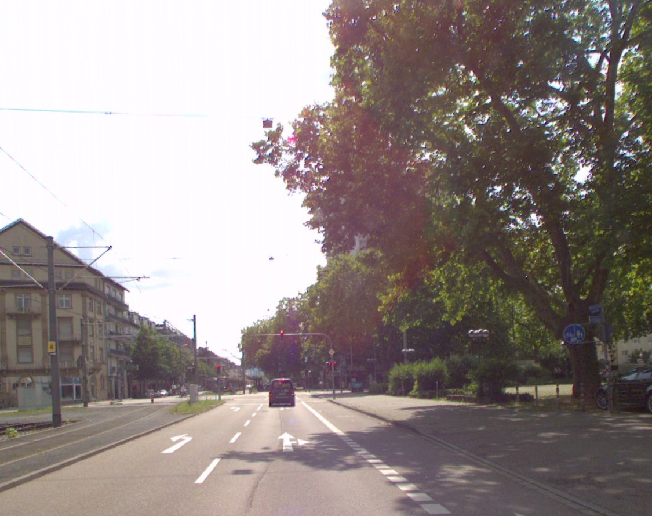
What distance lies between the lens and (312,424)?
807 inches

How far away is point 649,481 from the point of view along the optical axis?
712 cm

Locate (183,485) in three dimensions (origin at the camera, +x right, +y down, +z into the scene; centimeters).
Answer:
(-212, 327, 771)

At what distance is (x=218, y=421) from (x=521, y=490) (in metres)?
17.6

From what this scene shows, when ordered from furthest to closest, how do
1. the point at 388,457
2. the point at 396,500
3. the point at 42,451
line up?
the point at 42,451, the point at 388,457, the point at 396,500

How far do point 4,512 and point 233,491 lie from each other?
2864mm

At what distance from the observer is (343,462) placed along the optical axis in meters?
9.96

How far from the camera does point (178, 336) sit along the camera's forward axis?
47.2 meters

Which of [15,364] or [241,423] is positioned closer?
[241,423]

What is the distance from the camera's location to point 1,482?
7553mm

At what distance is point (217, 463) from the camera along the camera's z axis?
10043 millimetres

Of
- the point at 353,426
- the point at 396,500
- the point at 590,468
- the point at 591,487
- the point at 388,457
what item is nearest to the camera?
the point at 396,500

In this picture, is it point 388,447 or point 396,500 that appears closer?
point 396,500

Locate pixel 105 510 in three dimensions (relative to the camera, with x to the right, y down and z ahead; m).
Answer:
(-2.65, 2.94, 6.13)

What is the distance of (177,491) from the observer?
7268 millimetres

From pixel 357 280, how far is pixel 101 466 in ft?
173

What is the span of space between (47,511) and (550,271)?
95.5 feet

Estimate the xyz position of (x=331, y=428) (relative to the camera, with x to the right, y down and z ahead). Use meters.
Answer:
(0.16, 5.62, 18.18)

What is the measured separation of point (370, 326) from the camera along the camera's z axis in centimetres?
7358

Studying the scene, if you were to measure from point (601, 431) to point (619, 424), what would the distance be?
2084 mm

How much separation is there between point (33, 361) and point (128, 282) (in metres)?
57.3

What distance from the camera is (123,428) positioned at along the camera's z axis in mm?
18654
